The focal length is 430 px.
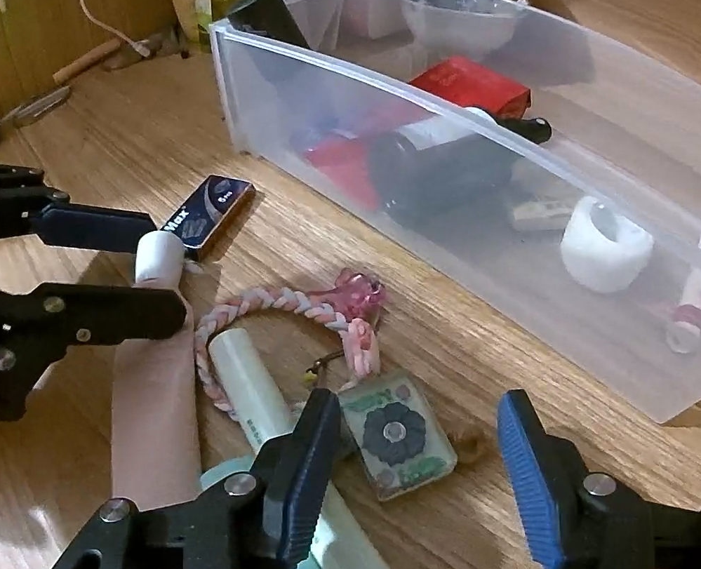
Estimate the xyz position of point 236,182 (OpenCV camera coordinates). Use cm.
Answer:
(-5.8, -5.0, 20.7)

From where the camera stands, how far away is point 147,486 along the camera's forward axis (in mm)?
115

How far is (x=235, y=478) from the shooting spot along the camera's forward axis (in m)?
0.078

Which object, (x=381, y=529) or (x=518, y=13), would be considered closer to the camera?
(x=381, y=529)

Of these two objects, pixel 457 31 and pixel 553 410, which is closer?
pixel 553 410

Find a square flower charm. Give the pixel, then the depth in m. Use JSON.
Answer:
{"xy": [399, 440], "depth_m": 0.117}

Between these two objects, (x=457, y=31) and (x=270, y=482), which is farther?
(x=457, y=31)

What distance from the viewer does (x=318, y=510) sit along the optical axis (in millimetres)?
81

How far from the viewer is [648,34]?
0.785 ft

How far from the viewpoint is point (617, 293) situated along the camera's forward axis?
0.110 metres

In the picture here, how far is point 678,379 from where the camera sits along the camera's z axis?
108mm

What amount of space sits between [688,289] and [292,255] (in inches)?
5.89

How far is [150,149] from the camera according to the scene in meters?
0.248

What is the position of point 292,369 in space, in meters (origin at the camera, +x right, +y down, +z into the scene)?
(-0.021, 0.030, 0.151)

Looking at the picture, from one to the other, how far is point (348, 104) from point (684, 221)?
0.651ft

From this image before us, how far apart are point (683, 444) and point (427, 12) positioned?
0.297m

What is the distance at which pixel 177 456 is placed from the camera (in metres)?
0.121

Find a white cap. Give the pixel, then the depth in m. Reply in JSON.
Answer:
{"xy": [160, 257], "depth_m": 0.161}

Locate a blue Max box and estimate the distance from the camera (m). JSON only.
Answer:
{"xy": [210, 216], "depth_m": 0.192}

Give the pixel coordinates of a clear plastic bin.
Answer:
[664,371]

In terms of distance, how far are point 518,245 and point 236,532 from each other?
11.5 cm
